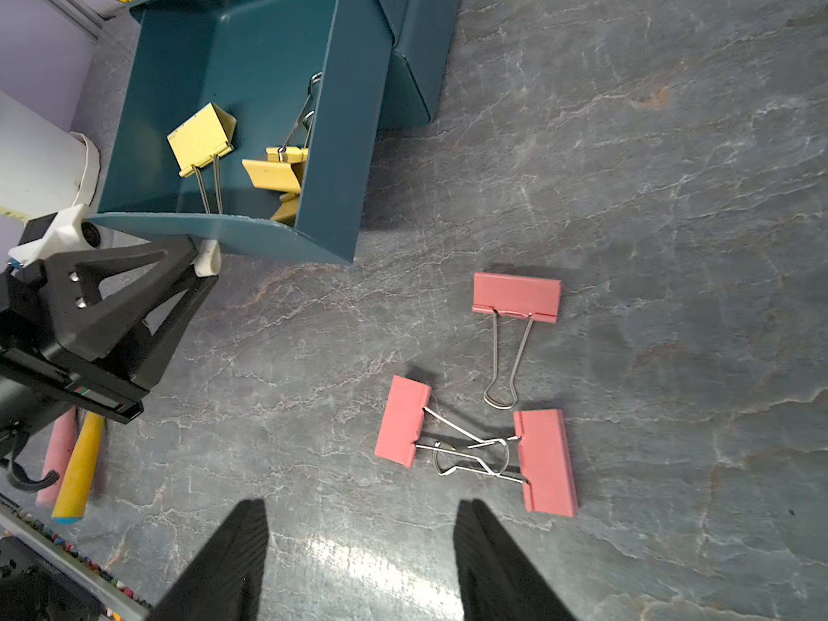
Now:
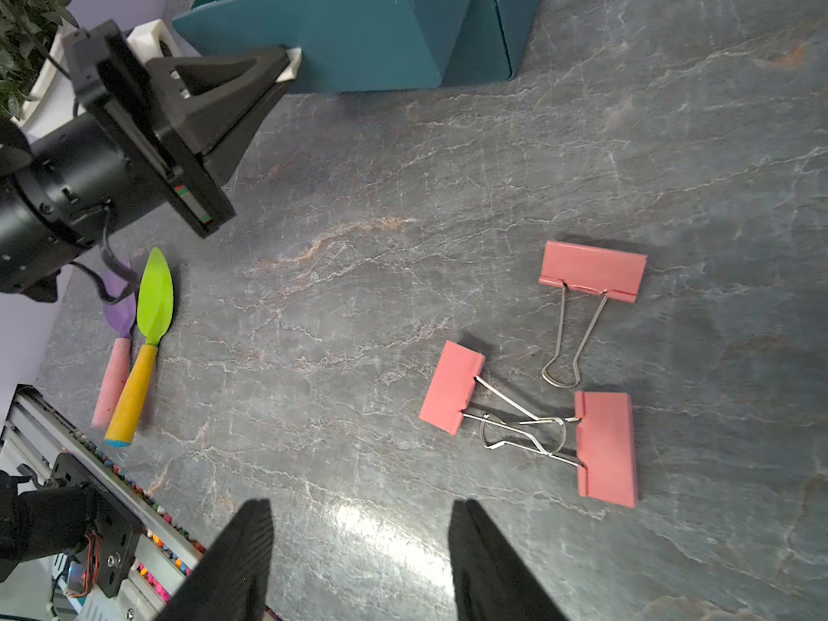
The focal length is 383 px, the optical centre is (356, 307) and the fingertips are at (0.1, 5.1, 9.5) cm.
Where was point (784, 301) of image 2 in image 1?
[676, 311]
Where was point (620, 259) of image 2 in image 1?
[538, 285]
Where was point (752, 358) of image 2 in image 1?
[656, 364]
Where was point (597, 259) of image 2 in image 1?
[519, 287]
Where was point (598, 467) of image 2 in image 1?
[540, 481]
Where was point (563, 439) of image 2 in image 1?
[507, 458]
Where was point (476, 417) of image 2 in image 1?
[428, 446]
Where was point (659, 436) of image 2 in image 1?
[589, 445]
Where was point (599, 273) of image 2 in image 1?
[523, 299]
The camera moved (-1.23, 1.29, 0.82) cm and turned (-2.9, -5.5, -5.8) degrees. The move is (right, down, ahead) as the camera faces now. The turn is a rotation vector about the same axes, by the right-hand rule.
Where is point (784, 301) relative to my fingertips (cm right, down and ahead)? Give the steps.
Match in image 1: (676, 311)
Lens distortion: small
Corrected for the turn = (676, 311) rotated by (2.9, 5.5, 5.8) degrees = (742, 328)
Disparity in x = 742 - 784 = -42 px
Pixels from centre = 742 - 356 = 386 px
Depth = (focal length * move right - pixels from centre * move ahead) / disparity = (383 * (-1.23) - 386 * 0.82) / (-42) = (-471.09 - 316.52) / (-42) = -787.61 / (-42) = 18.8 cm
Right of the camera = (x - centre x) * depth / focal length = (784 - 356) * 18.8 / 383 = 21.0 cm
Down from the camera = (y - centre y) * depth / focal length = (301 - 307) * 18.8 / 383 = -0.3 cm
From the fingertips = (right, down, depth) - fingertips = (21.0, -0.3, 18.8) - (0.1, 5.1, 9.5) = (20.9, -5.4, 9.3) cm
Between the fingers? no
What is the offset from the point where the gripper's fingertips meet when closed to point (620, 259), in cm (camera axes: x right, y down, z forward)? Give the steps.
Match in image 1: (538, 285)
Lens distortion: small
Corrected for the turn = (538, 285) rotated by (2.9, 5.5, 5.8) degrees = (588, 285)
Disparity in x = 588 - 620 = -32 px
Pixels from centre = 588 - 356 = 232 px
Depth = (focal length * move right - pixels from centre * move ahead) / disparity = (383 * (-1.23) - 232 * 0.82) / (-32) = (-471.09 - 190.24) / (-32) = -661.33 / (-32) = 20.7 cm
Right of the camera: about 14.3 cm
Down from the camera: about -2.4 cm
From the fingertips = (right, down, depth) - fingertips = (14.3, -2.4, 20.7) - (0.1, 5.1, 9.5) = (14.2, -7.5, 11.2) cm
Between the fingers? no
